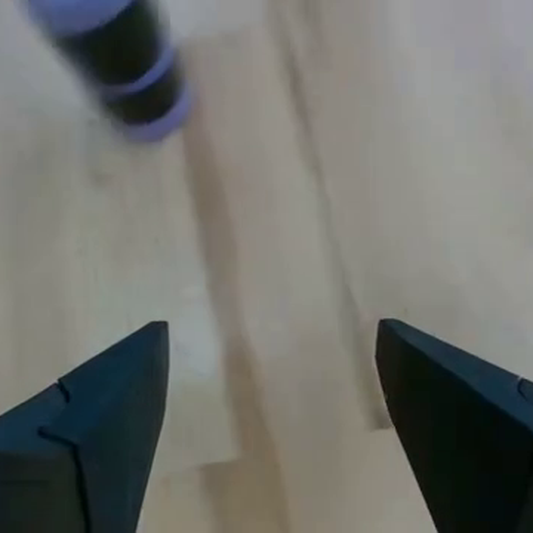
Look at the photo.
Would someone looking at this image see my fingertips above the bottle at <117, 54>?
Nope
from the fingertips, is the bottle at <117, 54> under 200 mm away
Yep
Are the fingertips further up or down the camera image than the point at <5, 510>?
Up
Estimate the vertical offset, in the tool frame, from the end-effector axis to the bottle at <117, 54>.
63 mm up
